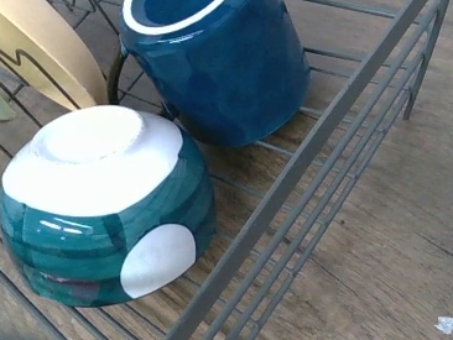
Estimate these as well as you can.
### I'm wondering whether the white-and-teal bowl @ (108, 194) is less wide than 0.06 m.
No

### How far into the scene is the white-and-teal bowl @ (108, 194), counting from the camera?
Looks like 208 mm.

